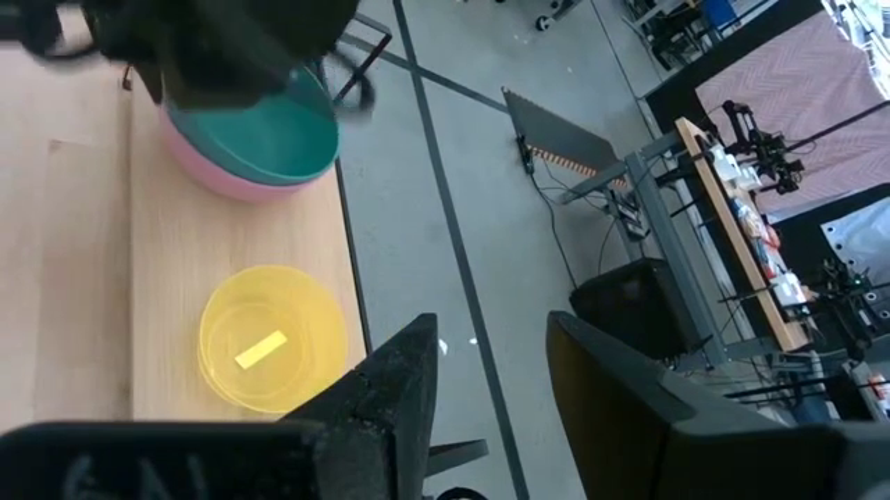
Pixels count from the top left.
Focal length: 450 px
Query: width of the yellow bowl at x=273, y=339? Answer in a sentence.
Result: I'd estimate 4.5 in.
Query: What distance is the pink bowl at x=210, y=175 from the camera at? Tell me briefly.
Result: Close to 14.0 in.
